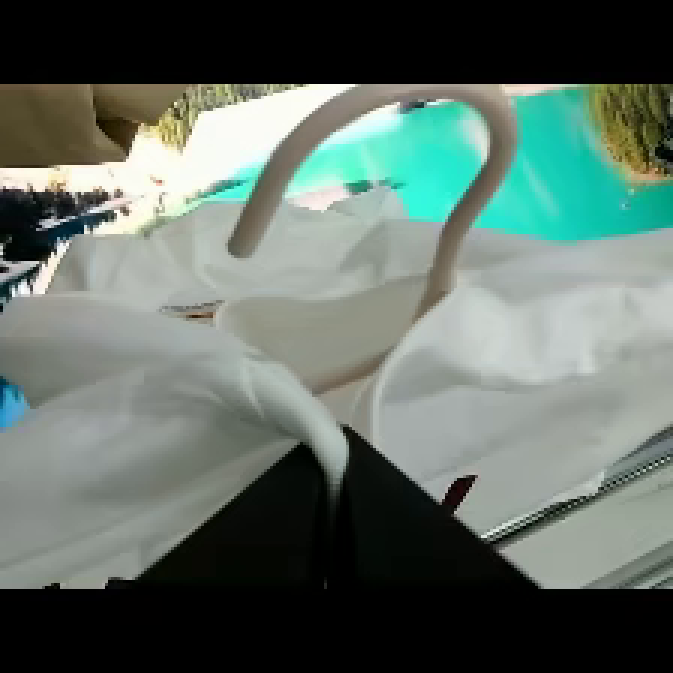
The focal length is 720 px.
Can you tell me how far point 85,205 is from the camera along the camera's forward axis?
1.897ft

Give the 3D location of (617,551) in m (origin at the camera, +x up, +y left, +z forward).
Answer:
(-0.174, -0.258, 0.615)

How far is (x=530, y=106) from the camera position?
2.223 feet

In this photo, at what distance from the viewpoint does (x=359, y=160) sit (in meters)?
0.631

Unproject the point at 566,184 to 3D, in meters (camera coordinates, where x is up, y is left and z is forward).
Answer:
(0.152, -0.235, 0.673)

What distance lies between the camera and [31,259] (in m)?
0.565

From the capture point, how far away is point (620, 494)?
0.622m

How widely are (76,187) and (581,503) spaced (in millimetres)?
493

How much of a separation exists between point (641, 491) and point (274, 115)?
0.454 m

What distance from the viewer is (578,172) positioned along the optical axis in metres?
0.678

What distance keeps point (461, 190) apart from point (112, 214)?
303mm

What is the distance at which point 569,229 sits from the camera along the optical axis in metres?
0.666

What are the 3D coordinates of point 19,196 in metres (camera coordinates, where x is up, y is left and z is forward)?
(0.118, 0.232, 0.566)

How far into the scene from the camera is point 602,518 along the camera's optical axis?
61.5cm

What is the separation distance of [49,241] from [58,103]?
4.80 inches

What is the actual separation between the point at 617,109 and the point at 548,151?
9.0 cm

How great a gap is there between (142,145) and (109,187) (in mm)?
45

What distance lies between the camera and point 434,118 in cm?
65.3
